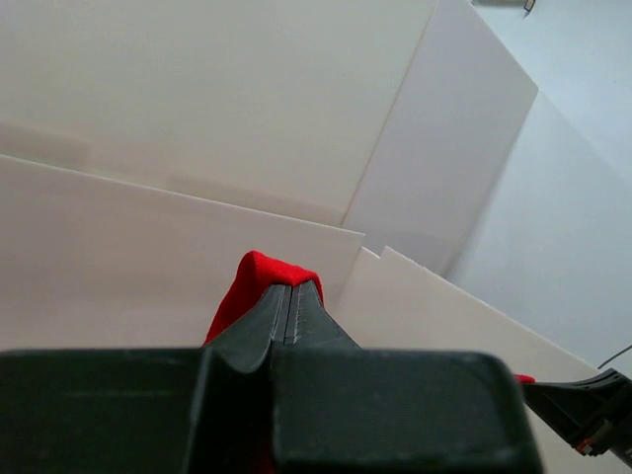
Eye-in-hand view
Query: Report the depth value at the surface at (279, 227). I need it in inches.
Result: 36.0 in.
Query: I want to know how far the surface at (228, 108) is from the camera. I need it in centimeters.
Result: 76.6 cm.
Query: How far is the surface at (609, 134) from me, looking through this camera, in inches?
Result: 49.8 in.
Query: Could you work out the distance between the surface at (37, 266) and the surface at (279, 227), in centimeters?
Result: 48.0 cm.
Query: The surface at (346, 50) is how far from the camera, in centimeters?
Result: 86.9 cm.
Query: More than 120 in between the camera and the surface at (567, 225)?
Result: No.
